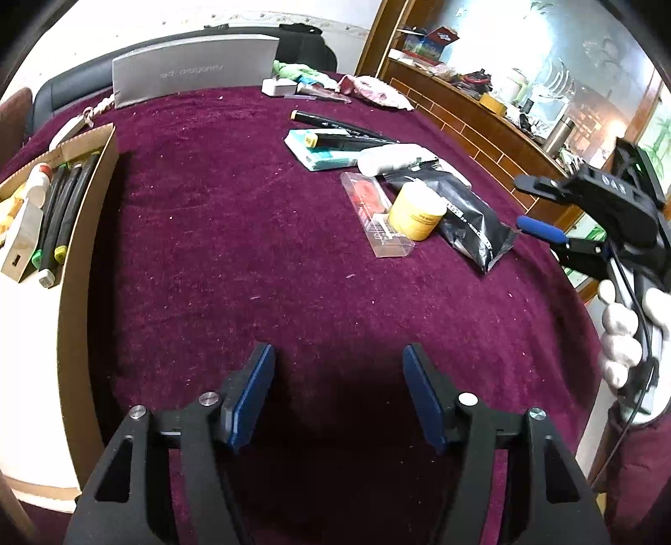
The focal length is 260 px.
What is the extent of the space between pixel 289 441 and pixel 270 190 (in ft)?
0.574

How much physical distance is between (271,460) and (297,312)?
0.261 feet

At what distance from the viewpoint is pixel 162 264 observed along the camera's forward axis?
5.14 inches

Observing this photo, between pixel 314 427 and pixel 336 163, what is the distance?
0.706ft

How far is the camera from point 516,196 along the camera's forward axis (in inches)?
28.46

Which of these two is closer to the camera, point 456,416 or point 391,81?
point 456,416

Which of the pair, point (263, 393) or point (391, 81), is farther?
point (391, 81)

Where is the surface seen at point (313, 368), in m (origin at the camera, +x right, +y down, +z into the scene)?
(-0.012, 0.043, 0.125)

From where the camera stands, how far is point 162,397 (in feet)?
0.307

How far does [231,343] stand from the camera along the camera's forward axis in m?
0.120

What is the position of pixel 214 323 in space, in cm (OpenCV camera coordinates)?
(-6.4, 2.0, 12.3)

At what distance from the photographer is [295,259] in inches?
6.26

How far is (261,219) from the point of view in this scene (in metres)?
0.171

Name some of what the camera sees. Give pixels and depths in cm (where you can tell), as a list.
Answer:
- grey box (195, 71)
- tabletop (235, 235): 15.7 cm

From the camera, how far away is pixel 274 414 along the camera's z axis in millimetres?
107

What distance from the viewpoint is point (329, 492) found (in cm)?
9.1

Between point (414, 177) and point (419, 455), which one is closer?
point (419, 455)

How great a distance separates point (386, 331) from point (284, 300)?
6.2 centimetres
